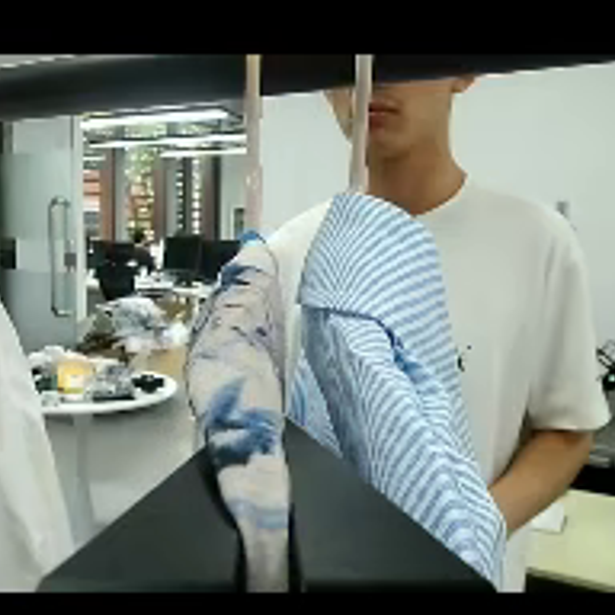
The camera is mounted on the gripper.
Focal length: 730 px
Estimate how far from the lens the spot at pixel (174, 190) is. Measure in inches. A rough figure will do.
205 in
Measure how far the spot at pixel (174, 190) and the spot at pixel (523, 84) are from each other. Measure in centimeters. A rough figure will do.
253 cm
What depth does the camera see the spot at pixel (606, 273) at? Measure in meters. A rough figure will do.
3.49 m
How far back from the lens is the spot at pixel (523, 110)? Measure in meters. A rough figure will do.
3.61 m
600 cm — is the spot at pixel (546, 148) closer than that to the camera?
yep
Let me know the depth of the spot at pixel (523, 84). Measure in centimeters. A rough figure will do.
361 cm
